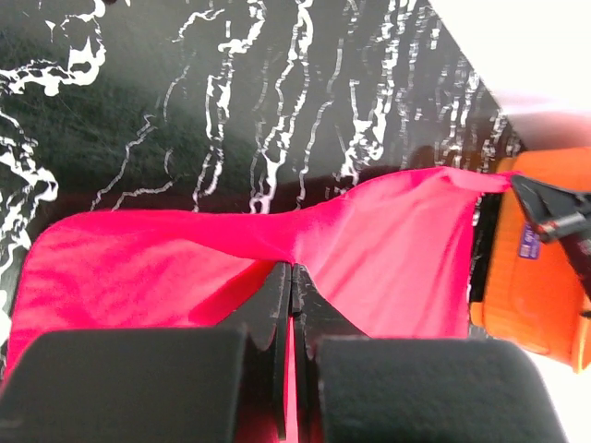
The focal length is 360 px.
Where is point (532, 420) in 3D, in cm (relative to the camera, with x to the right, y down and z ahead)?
(1.9, 1.6, 2.9)

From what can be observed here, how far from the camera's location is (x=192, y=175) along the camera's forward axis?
10.07 inches

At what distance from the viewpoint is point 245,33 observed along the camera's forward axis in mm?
270

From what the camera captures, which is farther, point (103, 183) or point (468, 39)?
point (468, 39)

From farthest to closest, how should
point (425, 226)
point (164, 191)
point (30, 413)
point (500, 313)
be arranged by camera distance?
point (500, 313)
point (425, 226)
point (164, 191)
point (30, 413)

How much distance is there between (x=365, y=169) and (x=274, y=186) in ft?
0.417

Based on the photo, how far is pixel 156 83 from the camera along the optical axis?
230 millimetres

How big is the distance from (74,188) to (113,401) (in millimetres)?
213

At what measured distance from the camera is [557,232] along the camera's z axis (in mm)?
453

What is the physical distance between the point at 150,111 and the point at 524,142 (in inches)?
30.64

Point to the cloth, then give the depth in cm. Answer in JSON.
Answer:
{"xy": [388, 249], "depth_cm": 44.5}

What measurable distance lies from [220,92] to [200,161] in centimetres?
5.3

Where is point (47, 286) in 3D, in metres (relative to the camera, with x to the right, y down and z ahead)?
(-0.140, 0.035, 0.200)

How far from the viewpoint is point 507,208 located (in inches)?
24.53

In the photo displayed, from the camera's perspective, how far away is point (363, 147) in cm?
38.4

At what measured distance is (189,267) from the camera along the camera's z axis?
25.6 cm

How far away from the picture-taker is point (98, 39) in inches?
8.09

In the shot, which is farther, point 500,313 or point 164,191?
point 500,313
